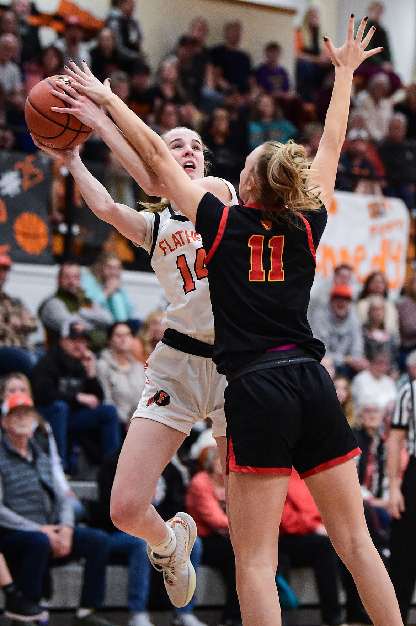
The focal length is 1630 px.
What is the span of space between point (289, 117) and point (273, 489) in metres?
19.4

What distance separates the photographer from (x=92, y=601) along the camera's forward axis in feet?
39.8

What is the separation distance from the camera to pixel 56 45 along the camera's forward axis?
67.6ft

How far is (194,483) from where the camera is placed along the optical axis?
13.3 metres

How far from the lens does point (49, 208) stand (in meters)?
17.6

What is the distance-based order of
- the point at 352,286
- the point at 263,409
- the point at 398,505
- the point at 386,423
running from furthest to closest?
the point at 352,286 → the point at 386,423 → the point at 398,505 → the point at 263,409

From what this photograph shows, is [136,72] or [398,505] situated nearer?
[398,505]

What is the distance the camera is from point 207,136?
21.2 m

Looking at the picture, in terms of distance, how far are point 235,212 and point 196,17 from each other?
67.6 ft

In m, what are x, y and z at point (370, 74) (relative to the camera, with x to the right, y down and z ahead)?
(2.75, -4.04, 27.72)

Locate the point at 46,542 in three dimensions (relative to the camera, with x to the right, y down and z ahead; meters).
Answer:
(-1.17, 1.67, 11.88)

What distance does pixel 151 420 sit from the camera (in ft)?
23.9

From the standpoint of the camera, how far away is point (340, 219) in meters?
20.5

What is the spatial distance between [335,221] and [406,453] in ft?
21.3

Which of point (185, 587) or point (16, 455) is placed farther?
point (16, 455)

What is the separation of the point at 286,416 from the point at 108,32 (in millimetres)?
16176

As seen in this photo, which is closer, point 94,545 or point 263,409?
point 263,409

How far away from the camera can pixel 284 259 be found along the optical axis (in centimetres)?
612

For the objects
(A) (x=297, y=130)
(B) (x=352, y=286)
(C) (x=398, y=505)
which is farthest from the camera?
(A) (x=297, y=130)

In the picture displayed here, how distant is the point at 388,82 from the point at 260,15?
2664 mm

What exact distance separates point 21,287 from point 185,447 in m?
3.31

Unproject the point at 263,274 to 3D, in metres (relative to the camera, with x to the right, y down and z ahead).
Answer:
(0.21, -0.14, 6.04)

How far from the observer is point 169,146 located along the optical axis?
7.72 m
